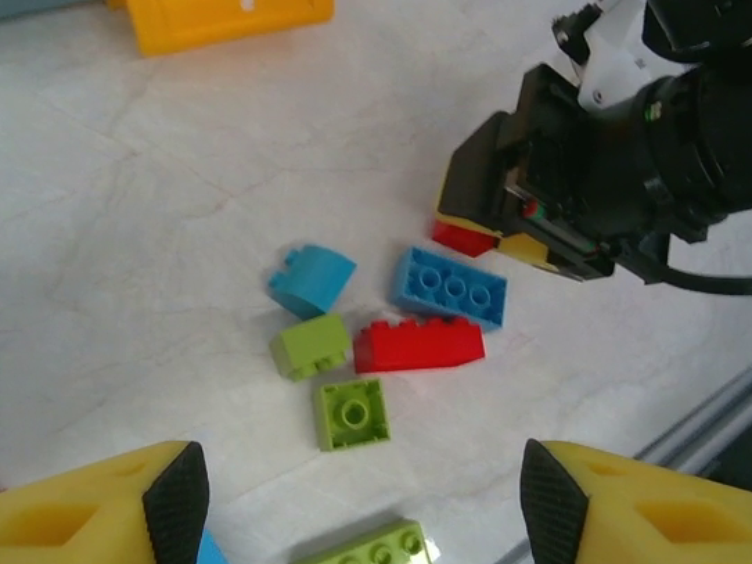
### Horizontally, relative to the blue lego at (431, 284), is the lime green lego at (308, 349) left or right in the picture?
left

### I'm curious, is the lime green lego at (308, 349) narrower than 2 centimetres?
no

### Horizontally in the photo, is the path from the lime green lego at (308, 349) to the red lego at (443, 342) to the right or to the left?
right

